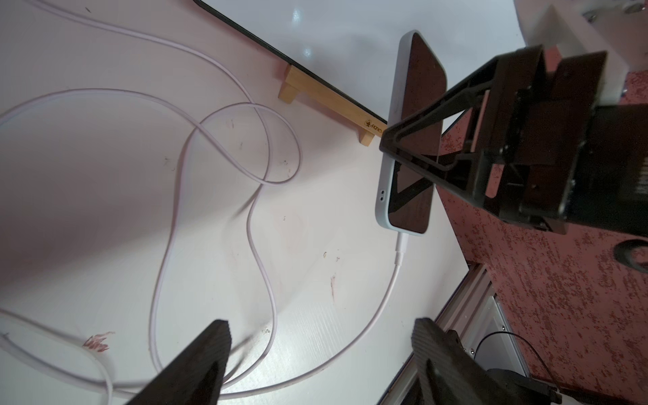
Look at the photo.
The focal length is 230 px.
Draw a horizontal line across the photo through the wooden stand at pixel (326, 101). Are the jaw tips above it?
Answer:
no
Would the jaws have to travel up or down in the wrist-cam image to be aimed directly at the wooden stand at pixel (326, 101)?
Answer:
up
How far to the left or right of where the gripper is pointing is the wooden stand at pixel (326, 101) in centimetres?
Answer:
0.7 centimeters to the right
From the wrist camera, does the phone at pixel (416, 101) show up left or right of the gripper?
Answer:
right
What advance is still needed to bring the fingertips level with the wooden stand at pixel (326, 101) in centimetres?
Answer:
27.6 centimeters
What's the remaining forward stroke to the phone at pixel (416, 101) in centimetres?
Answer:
13.8 centimeters
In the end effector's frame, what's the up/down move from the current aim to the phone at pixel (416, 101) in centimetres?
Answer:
7.2 centimeters up
